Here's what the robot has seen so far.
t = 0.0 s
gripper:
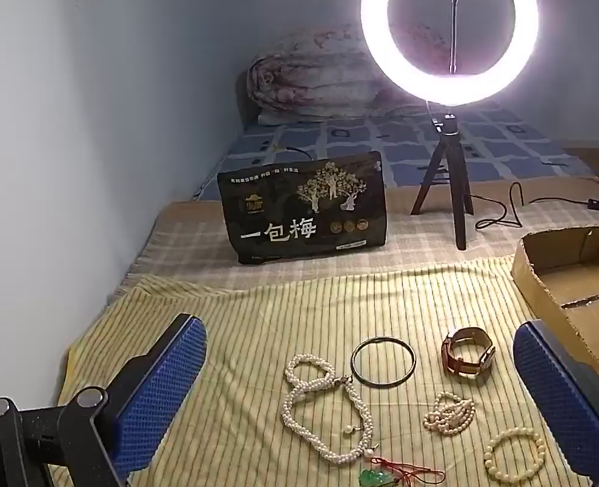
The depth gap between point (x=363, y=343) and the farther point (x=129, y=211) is 8.0 inches.
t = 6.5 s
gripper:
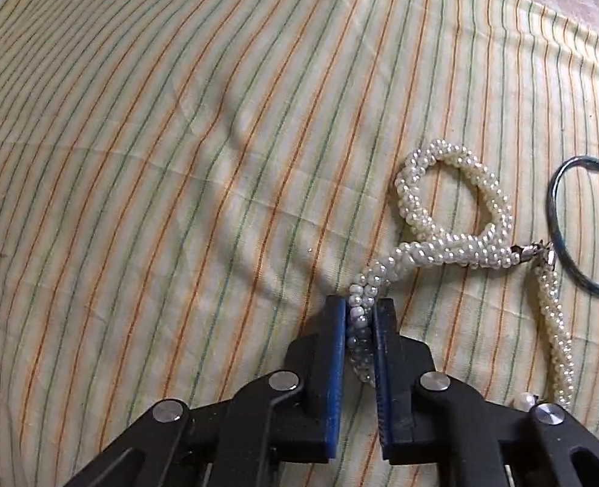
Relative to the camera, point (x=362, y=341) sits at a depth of 4.5 inches.
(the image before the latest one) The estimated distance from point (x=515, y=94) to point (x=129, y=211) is 72.0 inches.
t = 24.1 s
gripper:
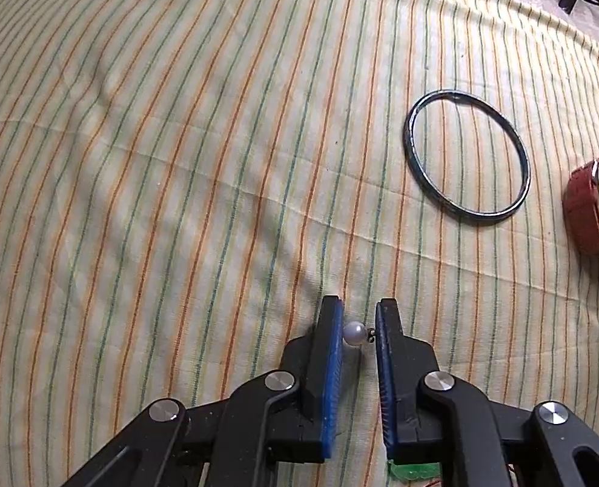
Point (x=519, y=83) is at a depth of 7.0 inches.
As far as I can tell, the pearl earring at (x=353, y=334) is 4.9 inches from the camera.
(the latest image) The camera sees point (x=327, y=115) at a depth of 5.9 inches.
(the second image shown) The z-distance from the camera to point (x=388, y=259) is 4.8 inches.
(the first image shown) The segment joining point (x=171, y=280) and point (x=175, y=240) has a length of 5.3 inches.
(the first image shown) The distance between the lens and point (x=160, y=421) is 3.4 inches.
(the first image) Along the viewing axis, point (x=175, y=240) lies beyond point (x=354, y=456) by 14.2 inches.
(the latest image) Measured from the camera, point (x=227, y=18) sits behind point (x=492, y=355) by 0.8 inches.
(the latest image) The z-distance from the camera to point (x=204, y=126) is 5.6 inches.
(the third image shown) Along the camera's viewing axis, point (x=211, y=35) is 6.0 inches out.
